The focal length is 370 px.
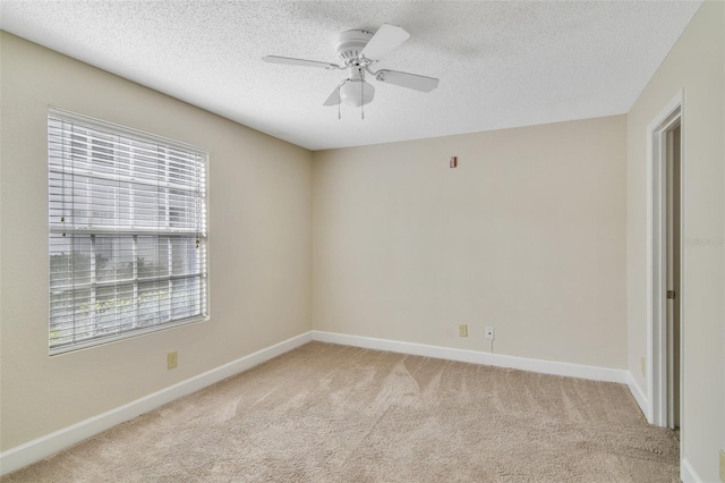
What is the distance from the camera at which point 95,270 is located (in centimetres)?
235

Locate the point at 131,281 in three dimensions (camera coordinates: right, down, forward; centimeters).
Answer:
(-161, 28, 257)

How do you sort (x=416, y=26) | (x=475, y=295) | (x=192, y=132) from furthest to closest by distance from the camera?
(x=475, y=295)
(x=192, y=132)
(x=416, y=26)

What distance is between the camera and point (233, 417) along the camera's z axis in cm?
260

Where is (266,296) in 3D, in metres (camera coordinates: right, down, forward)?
(-0.99, 0.57, 3.82)

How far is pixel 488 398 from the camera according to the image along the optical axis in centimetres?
290

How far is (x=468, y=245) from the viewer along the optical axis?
12.3 feet

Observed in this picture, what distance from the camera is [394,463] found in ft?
6.84

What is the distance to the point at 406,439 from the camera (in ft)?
7.64

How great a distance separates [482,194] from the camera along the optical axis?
3.69 m

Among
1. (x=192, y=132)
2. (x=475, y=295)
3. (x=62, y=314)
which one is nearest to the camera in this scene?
(x=62, y=314)

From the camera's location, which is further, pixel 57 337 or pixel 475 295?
pixel 475 295

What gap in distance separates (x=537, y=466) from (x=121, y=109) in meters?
3.39

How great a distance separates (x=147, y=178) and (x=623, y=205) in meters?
3.85

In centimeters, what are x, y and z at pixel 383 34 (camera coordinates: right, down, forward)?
(9, -88, 157)

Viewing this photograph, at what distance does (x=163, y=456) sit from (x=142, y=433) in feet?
1.14

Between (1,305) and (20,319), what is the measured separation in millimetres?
120

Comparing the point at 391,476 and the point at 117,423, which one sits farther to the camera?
the point at 117,423

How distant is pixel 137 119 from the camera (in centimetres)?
258

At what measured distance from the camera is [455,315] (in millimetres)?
3816

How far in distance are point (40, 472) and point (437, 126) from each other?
3722mm

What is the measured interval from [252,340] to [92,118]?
227 centimetres

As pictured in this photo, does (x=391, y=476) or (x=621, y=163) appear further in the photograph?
(x=621, y=163)
